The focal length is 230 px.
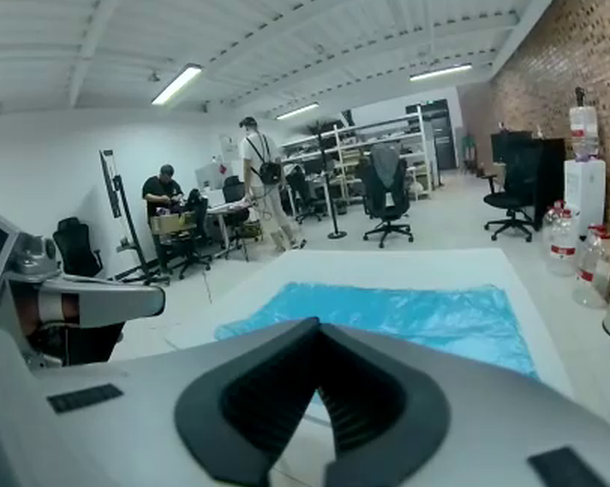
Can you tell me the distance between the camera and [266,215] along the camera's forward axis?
2.843 m

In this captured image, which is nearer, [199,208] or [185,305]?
[185,305]

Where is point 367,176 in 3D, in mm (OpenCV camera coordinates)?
(703, -741, 2391)

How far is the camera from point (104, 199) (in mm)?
2668

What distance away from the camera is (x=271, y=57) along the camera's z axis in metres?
2.656

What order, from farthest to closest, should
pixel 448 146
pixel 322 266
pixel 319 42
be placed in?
pixel 448 146 > pixel 319 42 > pixel 322 266

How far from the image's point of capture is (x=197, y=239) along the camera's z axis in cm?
323.1

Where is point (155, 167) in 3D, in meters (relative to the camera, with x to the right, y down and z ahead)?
(-2.524, -1.187, 3.248)

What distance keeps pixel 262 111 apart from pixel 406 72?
3.444 m

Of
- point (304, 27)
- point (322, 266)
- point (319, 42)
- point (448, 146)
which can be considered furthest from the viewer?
point (448, 146)

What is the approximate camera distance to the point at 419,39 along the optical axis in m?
2.204

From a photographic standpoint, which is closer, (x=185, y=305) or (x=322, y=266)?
(x=322, y=266)

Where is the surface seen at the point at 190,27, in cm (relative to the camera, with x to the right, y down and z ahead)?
(-127.6, -222.4, 158.8)

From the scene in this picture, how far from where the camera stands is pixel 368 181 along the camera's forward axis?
2398 millimetres

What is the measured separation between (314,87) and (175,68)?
294.2 centimetres

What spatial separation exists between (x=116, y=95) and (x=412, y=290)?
4.333 m

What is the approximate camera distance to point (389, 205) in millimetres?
2411

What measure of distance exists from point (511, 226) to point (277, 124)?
538.6 centimetres

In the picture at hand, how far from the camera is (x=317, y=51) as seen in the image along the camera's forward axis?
2.661 metres

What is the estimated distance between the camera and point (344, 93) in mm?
4333

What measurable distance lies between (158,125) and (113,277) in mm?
2577

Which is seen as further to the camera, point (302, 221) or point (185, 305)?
point (302, 221)

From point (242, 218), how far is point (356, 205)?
254.5cm
